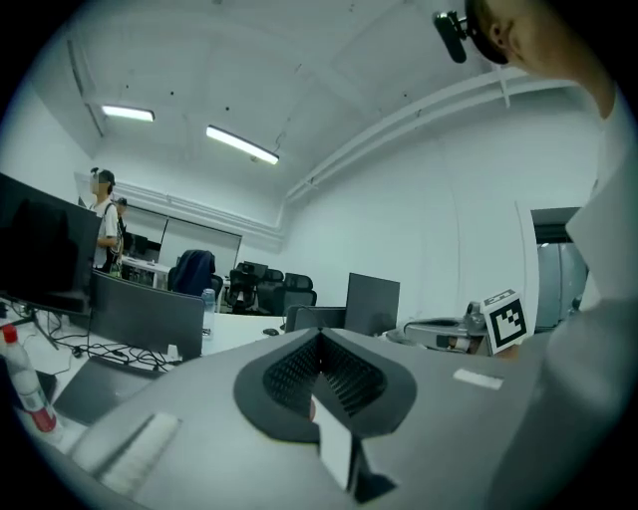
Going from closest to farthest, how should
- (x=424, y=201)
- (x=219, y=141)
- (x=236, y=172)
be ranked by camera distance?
(x=424, y=201) < (x=219, y=141) < (x=236, y=172)

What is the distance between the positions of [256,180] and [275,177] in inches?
17.08

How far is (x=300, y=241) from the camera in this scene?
2.962 meters

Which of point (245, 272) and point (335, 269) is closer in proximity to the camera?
point (335, 269)

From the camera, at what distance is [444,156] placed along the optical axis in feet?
3.558

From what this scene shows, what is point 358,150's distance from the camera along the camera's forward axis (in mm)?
1739

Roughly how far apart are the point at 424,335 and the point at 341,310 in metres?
0.653

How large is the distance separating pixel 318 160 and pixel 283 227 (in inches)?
67.78

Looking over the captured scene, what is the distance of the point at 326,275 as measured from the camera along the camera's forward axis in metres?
2.128

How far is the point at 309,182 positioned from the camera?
2.606m

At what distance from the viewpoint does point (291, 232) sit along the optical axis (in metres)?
3.431

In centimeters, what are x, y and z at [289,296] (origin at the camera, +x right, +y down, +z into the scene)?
(-28.8, 42.0, 146.5)

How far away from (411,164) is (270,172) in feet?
9.022

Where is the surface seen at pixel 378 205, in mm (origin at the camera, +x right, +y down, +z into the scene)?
(714, -584, 1672)

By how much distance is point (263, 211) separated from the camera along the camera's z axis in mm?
3142

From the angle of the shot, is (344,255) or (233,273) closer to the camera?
(344,255)

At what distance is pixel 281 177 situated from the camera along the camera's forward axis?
10.263 feet

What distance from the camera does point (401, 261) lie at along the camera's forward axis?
1314 mm

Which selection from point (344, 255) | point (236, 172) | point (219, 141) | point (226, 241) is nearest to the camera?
point (344, 255)

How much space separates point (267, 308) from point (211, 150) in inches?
127.68

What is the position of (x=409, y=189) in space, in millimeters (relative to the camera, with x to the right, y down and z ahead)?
(962, -689, 1379)

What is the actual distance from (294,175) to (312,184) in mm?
746
